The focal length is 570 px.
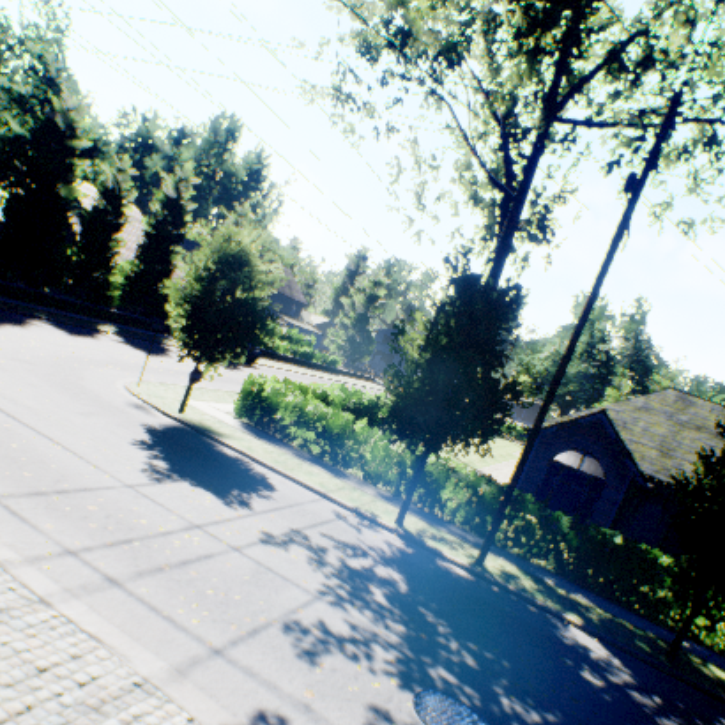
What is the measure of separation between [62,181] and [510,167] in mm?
23240

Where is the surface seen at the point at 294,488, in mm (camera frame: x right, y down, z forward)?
(-1823, 3480, 14997)

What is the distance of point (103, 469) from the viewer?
11.4m

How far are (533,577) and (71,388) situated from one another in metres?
14.1

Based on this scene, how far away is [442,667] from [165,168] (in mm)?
83923

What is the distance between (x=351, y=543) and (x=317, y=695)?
19.0ft

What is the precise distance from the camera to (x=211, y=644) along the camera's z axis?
687cm

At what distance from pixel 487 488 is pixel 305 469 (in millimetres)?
5556

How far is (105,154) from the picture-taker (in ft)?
117

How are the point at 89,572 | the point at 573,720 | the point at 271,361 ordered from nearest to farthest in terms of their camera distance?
1. the point at 89,572
2. the point at 573,720
3. the point at 271,361

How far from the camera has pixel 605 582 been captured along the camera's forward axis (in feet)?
49.1

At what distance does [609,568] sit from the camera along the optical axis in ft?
49.4

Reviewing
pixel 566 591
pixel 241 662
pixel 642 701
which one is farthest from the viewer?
pixel 566 591

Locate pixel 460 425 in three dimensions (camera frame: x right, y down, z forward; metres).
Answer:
(2.56, 1.70, 14.56)

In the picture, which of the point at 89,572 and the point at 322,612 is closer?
the point at 89,572

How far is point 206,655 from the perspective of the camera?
261 inches

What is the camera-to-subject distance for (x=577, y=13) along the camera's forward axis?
50.9 ft

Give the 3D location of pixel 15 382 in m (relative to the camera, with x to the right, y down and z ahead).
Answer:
(-9.18, 0.63, 15.09)

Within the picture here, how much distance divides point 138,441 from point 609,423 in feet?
60.6

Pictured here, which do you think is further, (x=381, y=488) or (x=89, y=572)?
(x=381, y=488)

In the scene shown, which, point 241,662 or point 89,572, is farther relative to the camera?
point 89,572

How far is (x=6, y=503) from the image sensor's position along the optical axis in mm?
8565

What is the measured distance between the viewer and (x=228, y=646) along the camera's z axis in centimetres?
697
